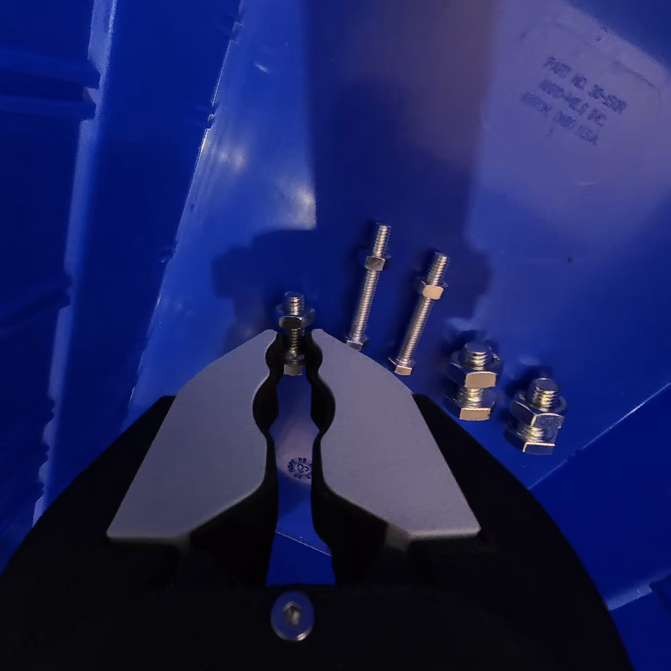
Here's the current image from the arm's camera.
Between the spot at (x=257, y=135) and the spot at (x=67, y=228), the one closer to the camera is the spot at (x=67, y=228).
Between the spot at (x=607, y=481) and the spot at (x=245, y=541), the one closer to the camera is the spot at (x=245, y=541).
Between the spot at (x=249, y=248) and the spot at (x=86, y=344), the one closer to the camera is the spot at (x=86, y=344).
From the spot at (x=257, y=135) to the spot at (x=607, y=481) it is 17 cm.
The distance from the camera to the spot at (x=648, y=202) is 12 cm.
The vector from the spot at (x=648, y=202) to the spot at (x=245, y=541) has a length of 14 cm.
